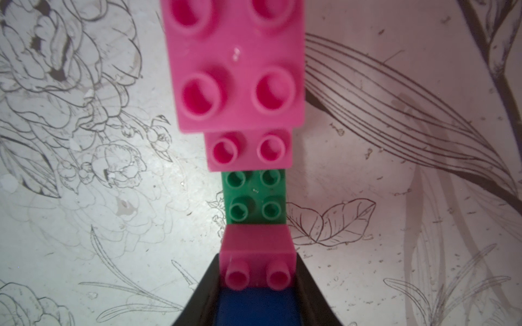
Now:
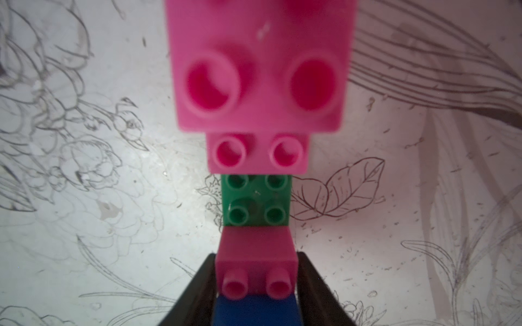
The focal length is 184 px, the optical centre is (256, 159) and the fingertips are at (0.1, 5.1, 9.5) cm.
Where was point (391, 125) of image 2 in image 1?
[384, 173]
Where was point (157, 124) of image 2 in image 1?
[184, 141]
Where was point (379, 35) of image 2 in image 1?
[381, 100]
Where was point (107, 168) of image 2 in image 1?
[133, 171]
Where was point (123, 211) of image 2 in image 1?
[138, 211]
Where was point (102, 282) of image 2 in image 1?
[104, 273]
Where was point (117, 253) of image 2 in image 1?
[123, 248]
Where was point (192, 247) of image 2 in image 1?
[193, 253]
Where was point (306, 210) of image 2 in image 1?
[302, 236]
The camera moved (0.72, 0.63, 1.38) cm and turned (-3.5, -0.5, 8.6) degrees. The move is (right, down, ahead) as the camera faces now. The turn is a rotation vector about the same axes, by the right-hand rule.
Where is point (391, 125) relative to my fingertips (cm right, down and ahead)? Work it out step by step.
Same point in image 1: (384, 173)
Lens distortion: small, but non-square pixels can throw off triangulation
Depth by eye ≈ 9.4 cm
Right of the camera ≈ 7.0 cm
Down from the camera ≈ -1.6 cm
From the fingertips = (right, down, depth) - fingertips = (7.0, -1.6, 9.4) - (0.1, 5.1, 9.5) = (6.9, -6.7, -0.1) cm
Between the fingers? no
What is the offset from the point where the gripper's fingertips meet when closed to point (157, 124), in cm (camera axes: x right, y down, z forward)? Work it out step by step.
Same point in image 1: (184, 141)
Lens distortion: small
With the camera's turn undone = (184, 141) rotated by (3.5, 0.5, -8.6) degrees = (183, 141)
Shift in x = 183 - 157 = 26 px
Pixels from centre = 183 - 256 = -73 px
Depth = (focal length · move right - pixels from centre · move ahead) / shift = (184 · 0.72 - (-73) · 1.38) / 26 = (132.48 - (-100.74)) / 26 = 233.22 / 26 = 9.0 cm
Right of the camera = (x - centre x) · depth / focal length = (157 - 256) · 9.0 / 184 = -4.8 cm
Down from the camera = (y - centre y) · depth / focal length = (124 - 159) · 9.0 / 184 = -1.7 cm
From the fingertips = (right, down, depth) - fingertips = (-4.8, -1.7, 9.0) - (0.1, 5.1, 9.5) = (-4.9, -6.8, -0.5) cm
Between the fingers? no
